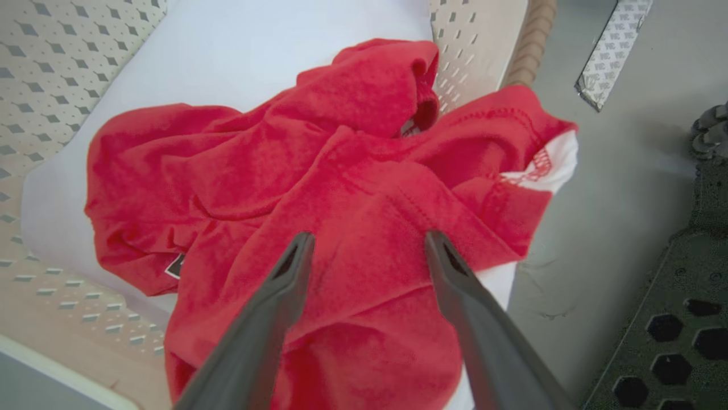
**Question:** What's the distance to the spot at pixel <467, 249> from the camera position? Answer in meters. Number only.
**Answer:** 0.104

**Question:** Locate the red clothing and estimate the distance from the camera (meters).
**Answer:** <318, 170>, 0.124 meters

